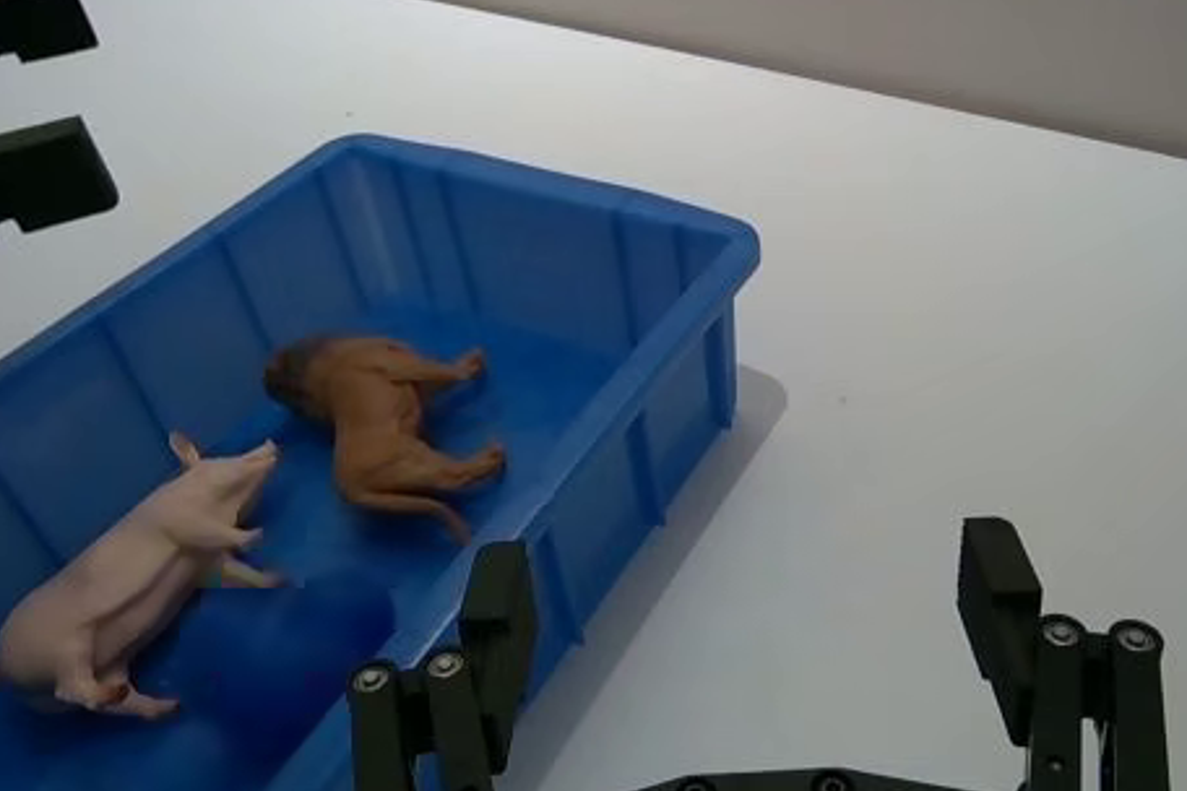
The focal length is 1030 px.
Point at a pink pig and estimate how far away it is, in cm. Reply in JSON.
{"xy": [71, 641], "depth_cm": 26.4}
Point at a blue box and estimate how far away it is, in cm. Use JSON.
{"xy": [597, 290], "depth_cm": 36.8}
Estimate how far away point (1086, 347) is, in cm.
38.2
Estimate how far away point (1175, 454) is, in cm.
33.9
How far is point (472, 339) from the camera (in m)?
0.396
